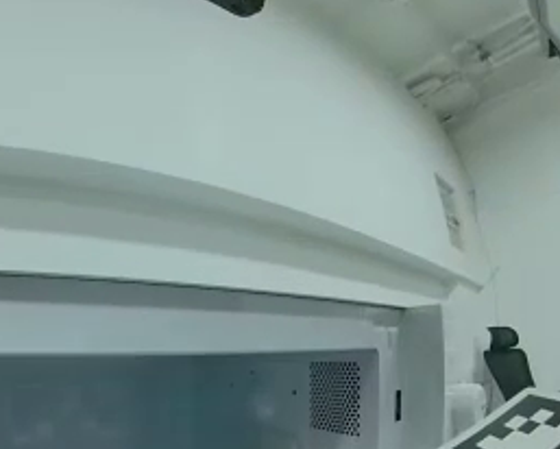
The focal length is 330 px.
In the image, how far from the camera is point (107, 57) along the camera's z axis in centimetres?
91.0

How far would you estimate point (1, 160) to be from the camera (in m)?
0.622

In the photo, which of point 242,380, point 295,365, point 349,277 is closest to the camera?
point 295,365

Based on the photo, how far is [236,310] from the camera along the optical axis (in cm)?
15.2

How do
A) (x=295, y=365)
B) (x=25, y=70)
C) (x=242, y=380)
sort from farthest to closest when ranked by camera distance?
(x=25, y=70) > (x=242, y=380) > (x=295, y=365)

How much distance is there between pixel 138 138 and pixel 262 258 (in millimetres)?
606

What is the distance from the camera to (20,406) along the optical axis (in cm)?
22.8

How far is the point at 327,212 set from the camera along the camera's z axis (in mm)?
1380

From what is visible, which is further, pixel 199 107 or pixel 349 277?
pixel 349 277

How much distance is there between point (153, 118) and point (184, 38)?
0.451 meters

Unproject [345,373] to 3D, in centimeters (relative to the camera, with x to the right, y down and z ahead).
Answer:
(5.5, 10.8, 24.4)

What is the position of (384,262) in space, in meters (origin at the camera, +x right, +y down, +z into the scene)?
(0.567, 0.186, 1.901)

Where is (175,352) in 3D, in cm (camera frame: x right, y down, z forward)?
(-4.1, 5.1, 12.3)

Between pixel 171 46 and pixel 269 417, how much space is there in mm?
1207

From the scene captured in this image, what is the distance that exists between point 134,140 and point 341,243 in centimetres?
103.4

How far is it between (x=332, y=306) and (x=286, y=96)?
139.6 cm

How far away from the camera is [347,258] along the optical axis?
5.436 ft

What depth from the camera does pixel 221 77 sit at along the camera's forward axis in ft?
4.028

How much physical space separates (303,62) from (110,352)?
72.92 inches

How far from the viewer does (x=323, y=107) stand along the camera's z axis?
167.8 centimetres

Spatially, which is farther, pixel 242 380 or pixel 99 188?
pixel 99 188

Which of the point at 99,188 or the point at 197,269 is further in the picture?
the point at 197,269

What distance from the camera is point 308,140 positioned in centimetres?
146.5
